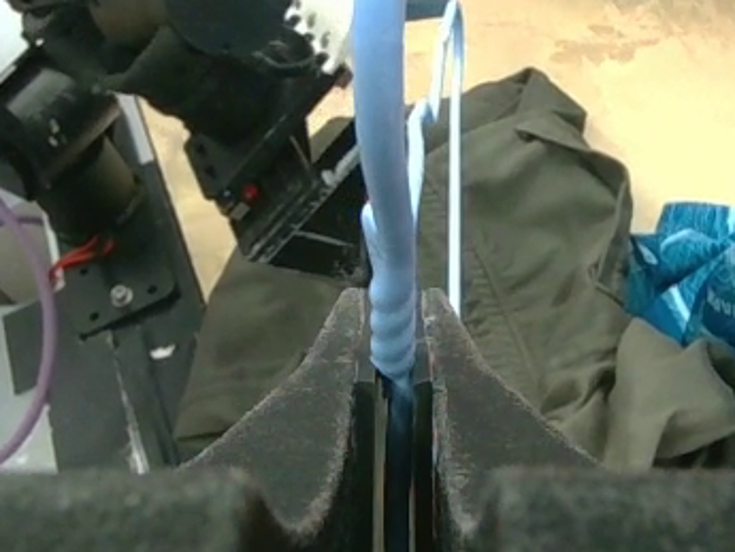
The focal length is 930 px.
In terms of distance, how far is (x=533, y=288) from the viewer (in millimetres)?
492

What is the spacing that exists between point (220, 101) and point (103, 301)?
0.25 m

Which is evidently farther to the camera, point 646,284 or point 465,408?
point 646,284

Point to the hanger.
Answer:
(382, 3)

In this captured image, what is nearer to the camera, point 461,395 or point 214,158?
point 461,395

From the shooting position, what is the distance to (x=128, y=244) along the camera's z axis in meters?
0.63

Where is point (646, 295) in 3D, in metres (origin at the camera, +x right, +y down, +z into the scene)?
(0.151, 0.010, 0.494)

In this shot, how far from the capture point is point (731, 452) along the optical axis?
36.0 cm

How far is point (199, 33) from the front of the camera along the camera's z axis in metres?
0.32

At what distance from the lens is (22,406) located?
0.58m

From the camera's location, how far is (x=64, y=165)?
561mm

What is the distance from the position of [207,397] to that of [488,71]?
30.8 centimetres

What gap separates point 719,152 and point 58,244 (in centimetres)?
43.8

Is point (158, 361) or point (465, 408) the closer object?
point (465, 408)

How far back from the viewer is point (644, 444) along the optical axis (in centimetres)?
33.0

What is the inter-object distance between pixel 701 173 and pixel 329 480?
535 millimetres

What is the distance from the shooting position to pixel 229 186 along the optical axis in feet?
1.39

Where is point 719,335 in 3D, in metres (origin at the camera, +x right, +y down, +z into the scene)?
(0.148, 0.025, 0.384)
